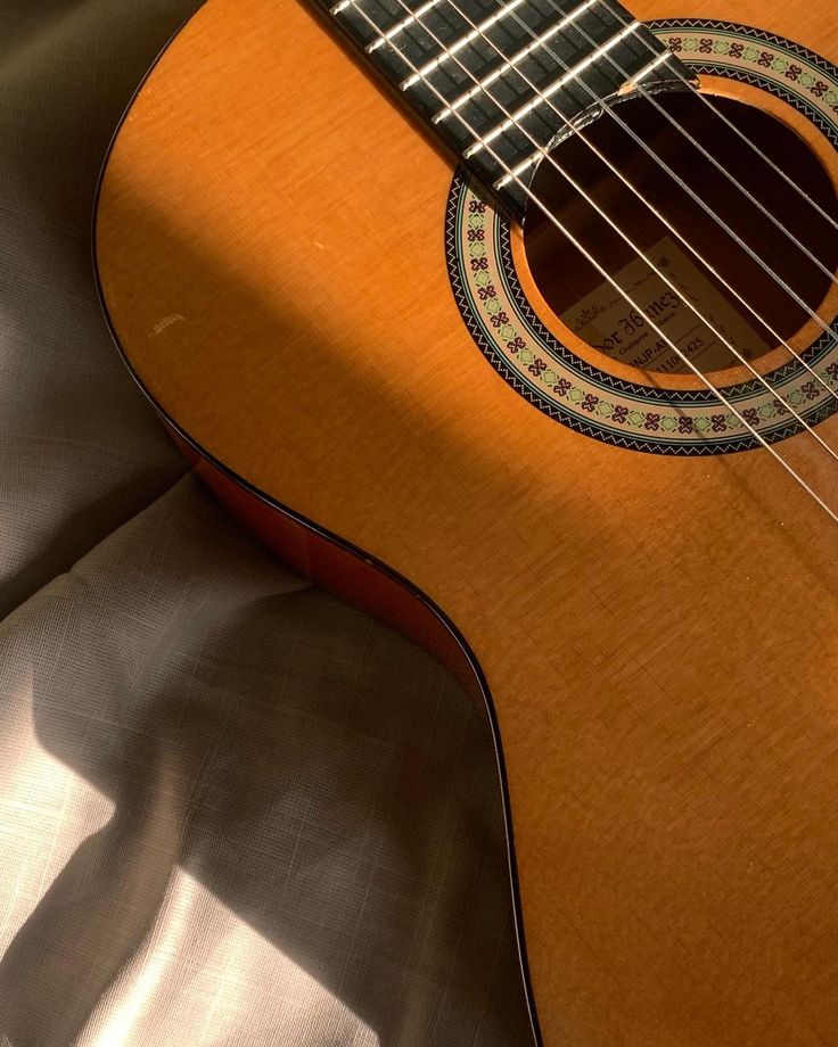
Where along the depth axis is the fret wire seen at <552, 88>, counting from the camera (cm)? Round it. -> 49 cm
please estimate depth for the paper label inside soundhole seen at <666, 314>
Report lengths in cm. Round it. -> 53 cm
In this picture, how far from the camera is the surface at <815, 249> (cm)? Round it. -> 53 cm
